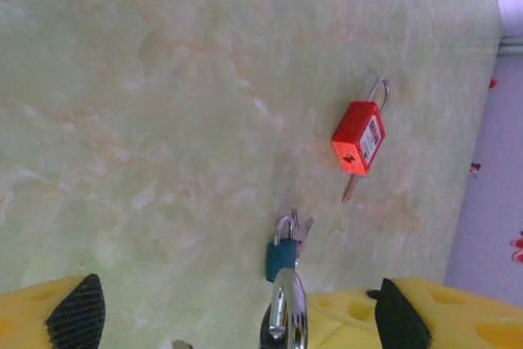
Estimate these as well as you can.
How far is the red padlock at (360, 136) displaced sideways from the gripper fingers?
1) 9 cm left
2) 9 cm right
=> 2
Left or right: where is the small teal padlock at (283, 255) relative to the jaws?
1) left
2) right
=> 2
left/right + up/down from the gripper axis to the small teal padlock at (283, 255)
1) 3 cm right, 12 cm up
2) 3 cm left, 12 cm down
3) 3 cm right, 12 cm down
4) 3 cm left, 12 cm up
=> 3
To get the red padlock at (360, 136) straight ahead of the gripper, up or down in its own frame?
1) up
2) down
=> 2
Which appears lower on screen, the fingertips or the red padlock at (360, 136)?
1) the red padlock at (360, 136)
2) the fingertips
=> 2
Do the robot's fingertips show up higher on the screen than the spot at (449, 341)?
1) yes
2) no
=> 1
